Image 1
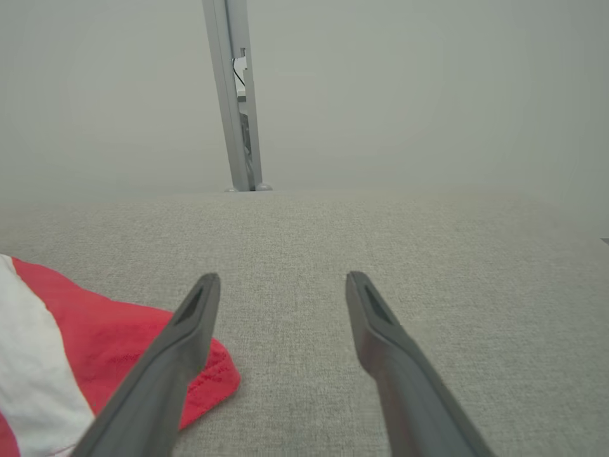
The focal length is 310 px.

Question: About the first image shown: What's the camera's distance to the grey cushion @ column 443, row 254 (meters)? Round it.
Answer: The distance from the camera to the grey cushion @ column 443, row 254 is 0.28 metres.

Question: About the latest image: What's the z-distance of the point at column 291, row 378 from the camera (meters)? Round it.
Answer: The point at column 291, row 378 lies at roughly 0.17 metres from the camera.

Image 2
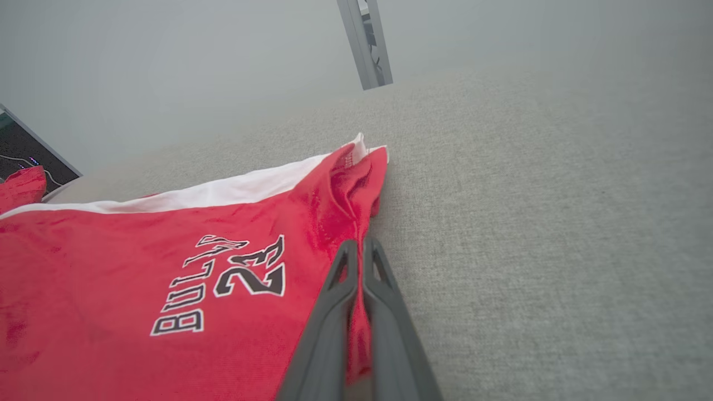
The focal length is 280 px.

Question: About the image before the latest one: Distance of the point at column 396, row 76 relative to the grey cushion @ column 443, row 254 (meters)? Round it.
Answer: The actual distance between the grey cushion @ column 443, row 254 and the point at column 396, row 76 is close to 0.47 metres.

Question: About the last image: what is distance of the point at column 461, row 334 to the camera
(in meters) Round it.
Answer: The point at column 461, row 334 has a depth from the camera of 0.10 metres.

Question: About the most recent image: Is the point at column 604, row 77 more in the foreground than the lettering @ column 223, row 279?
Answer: Nope

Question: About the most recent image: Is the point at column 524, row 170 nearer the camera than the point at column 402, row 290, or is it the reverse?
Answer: Checking the point at column 524, row 170 against the point at column 402, row 290, the one with less depth is the point at column 402, row 290.

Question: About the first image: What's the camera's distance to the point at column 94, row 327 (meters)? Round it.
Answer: The point at column 94, row 327 is at a depth of 0.14 metres.

